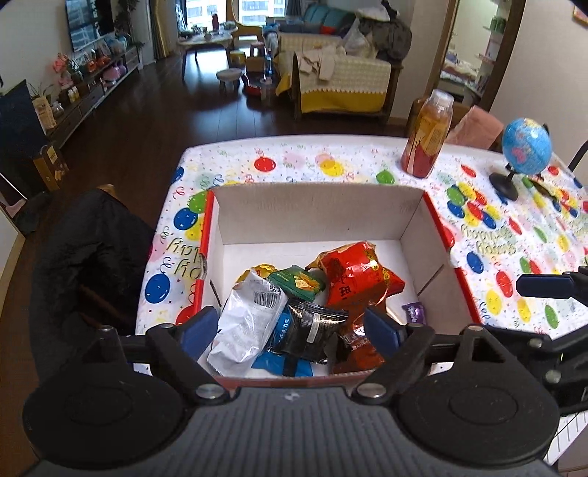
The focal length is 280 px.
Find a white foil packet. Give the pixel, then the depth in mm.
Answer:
[246, 323], 279 mm

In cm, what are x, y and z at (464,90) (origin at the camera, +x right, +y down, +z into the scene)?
(209.6, -186.1, 243.9)

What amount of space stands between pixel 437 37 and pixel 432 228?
2.218 meters

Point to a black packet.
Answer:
(308, 330)

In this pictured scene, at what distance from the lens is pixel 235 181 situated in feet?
1.557

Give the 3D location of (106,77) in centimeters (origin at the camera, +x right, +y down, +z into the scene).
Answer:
(-218.8, -198.7, 226.4)

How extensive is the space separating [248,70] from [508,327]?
10.029 ft

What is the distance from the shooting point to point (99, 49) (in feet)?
6.963

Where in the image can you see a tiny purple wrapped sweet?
(415,312)

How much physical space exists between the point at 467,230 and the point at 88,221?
2.285ft

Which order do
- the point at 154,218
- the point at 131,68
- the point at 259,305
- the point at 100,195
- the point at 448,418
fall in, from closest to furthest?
the point at 448,418 < the point at 259,305 < the point at 100,195 < the point at 154,218 < the point at 131,68

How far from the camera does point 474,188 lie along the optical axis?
52.3 centimetres

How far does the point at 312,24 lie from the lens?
2.096m

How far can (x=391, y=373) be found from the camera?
65 mm

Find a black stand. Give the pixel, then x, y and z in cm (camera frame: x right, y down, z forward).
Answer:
[505, 186], at (53.8, -14.7, 52.5)

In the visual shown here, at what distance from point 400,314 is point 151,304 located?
0.329 metres

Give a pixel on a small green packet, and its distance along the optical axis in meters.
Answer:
(297,280), 0.293 meters

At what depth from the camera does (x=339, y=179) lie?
494 mm

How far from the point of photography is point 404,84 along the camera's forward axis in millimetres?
1818

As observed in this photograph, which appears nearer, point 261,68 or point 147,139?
point 147,139

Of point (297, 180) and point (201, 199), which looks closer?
point (201, 199)

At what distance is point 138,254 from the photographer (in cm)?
49.3

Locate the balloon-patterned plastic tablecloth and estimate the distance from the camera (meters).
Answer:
[488, 235], 0.439 meters
